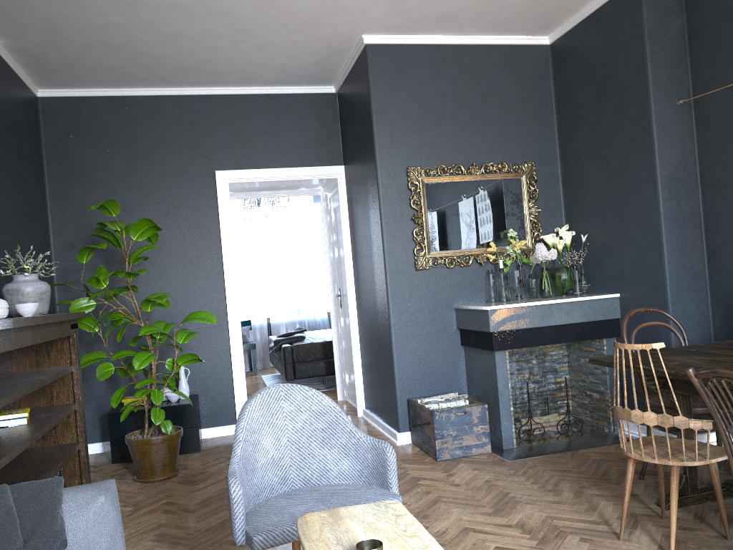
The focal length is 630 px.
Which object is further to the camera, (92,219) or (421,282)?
(92,219)

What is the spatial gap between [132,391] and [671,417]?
4.24 m

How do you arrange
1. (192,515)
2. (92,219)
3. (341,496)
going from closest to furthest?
(341,496), (192,515), (92,219)

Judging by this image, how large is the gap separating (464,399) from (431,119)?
2080mm

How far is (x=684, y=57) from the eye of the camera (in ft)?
13.1

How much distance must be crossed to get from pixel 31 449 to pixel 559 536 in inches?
120

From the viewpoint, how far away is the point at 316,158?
571cm

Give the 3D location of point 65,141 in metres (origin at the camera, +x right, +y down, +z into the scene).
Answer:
(-2.48, -1.18, 5.23)

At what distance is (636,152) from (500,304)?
132 centimetres

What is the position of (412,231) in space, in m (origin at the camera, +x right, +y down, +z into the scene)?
(0.34, -0.40, 4.70)

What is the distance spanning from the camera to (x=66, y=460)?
3.55 meters

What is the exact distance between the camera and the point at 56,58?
456 centimetres

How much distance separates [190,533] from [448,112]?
3371 millimetres

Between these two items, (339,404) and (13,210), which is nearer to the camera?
(13,210)

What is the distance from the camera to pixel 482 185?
4835 mm

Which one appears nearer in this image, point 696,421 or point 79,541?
point 79,541

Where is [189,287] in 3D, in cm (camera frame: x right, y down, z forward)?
(-152, 2, 544)

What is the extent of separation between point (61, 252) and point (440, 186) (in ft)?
10.2

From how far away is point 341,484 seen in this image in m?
2.48

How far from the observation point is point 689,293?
3979 mm

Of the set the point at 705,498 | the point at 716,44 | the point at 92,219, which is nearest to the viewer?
the point at 705,498

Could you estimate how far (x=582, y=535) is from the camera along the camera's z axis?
280 centimetres

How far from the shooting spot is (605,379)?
14.7ft
